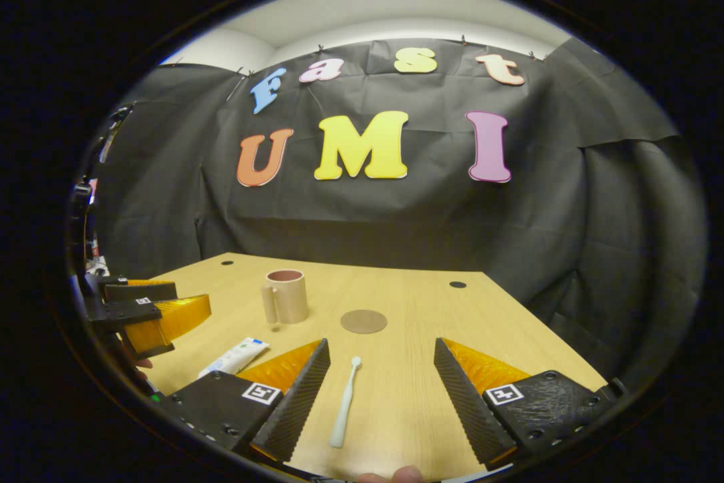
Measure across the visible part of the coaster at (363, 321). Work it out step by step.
Actual span ≈ 8.9 cm
Opposite edges: (340, 321), (387, 321)
Span in the image = 387 - 340 = 47 px
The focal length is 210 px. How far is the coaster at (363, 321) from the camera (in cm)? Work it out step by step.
Depth = focal length * actual span / span in the image = 210 * 8.9 / 47 = 39.8 cm
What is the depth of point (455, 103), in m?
0.613
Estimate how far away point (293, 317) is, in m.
0.347
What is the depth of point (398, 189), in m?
0.695
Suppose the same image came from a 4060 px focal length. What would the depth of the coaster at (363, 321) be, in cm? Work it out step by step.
Depth = focal length * actual span / span in the image = 4060 * 8.9 / 47 = 768.8 cm
